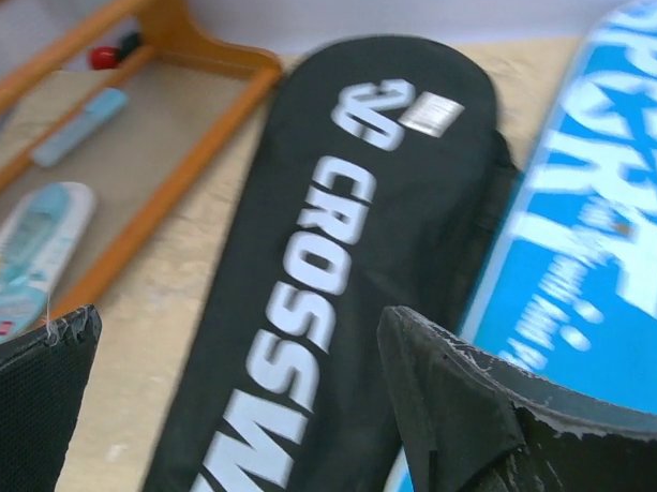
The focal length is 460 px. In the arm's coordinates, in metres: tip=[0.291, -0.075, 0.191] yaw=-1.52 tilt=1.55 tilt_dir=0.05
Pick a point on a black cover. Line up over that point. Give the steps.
Black cover: at (280, 425)
Spot straight below the gripper: (284, 459)
Gap right in the picture: about -0.002 m
Gap up in the picture: about 0.020 m
Picture right, in the arm's axes = (cos(yaw), sin(yaw)) = (cos(-1.52), sin(-1.52)) = (0.051, -0.999)
Picture up, in the arm's axes = (-sin(yaw), cos(yaw)) = (0.999, 0.051)
Move = gap right * picture right + gap up * picture up = -0.002 * (0.051, -0.999) + 0.020 * (0.999, 0.051) = (0.020, 0.003) m
New position = tip + move = (0.291, -0.075) + (0.020, 0.003) = (0.311, -0.072) m
Length of the move = sqrt(0.020^2 + 0.003^2) = 0.02022 m
Lined up before the move (within 0.02 m)? 0.02022 >= 0.02, so no
